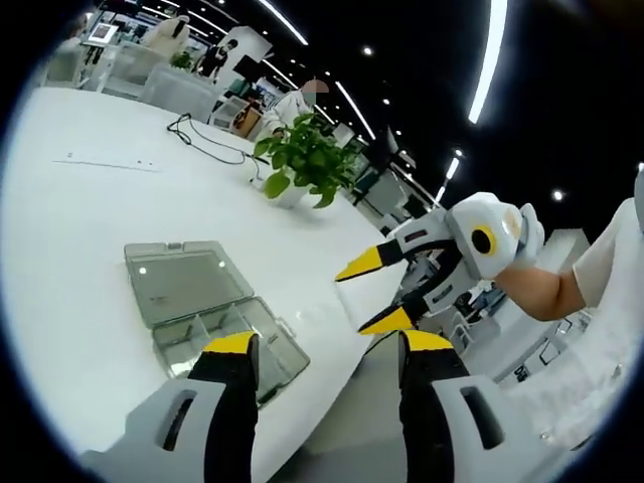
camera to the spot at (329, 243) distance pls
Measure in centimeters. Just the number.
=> 75.0
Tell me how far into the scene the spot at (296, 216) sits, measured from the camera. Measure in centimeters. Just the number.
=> 72.8
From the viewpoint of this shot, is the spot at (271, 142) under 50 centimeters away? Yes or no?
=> no
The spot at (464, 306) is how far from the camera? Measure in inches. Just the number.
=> 98.0
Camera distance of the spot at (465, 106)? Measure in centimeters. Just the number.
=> 223.5
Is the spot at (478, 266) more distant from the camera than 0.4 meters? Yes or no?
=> no
